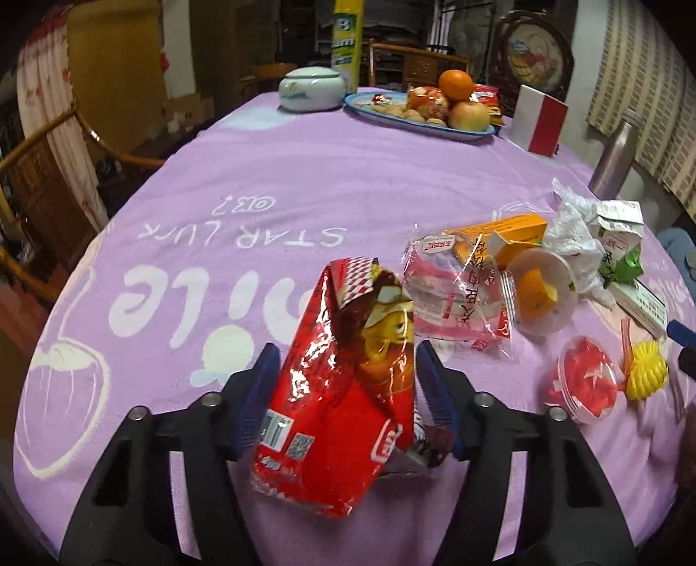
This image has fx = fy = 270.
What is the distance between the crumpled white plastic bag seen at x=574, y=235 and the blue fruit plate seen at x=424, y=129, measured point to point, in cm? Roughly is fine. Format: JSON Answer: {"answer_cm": 32}
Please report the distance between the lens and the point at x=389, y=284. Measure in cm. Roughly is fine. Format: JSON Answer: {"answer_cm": 11}
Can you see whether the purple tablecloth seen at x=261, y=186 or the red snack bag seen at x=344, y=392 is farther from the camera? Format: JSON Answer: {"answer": "purple tablecloth"}
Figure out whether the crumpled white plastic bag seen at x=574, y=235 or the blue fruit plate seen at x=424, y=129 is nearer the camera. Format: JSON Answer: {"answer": "crumpled white plastic bag"}
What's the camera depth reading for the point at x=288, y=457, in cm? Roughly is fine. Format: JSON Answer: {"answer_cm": 8}
